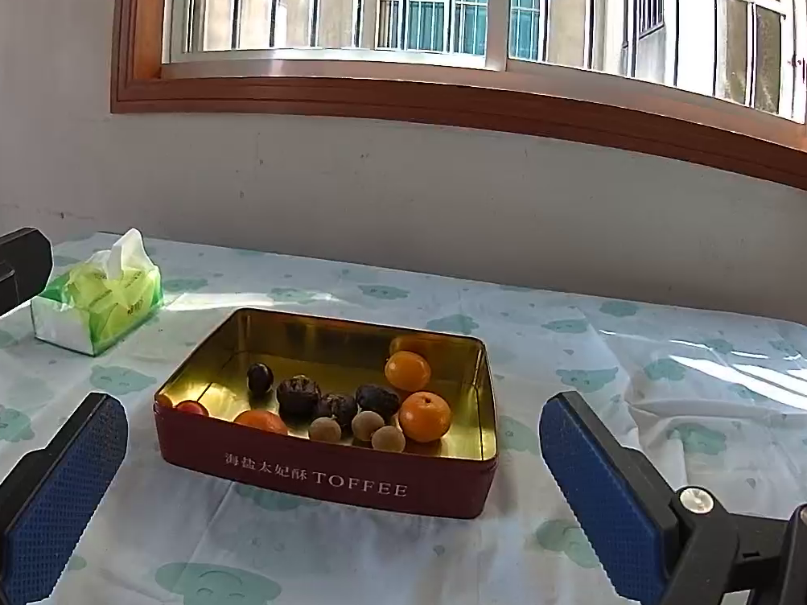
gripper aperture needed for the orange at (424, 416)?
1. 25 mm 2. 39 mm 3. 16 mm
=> 2
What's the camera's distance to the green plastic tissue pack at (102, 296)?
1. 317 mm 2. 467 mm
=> 2
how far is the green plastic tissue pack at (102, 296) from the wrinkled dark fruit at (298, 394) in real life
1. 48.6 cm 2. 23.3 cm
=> 2
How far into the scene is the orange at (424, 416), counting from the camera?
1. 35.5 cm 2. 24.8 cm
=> 1
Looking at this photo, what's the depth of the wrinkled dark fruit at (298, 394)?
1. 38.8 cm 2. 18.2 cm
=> 1
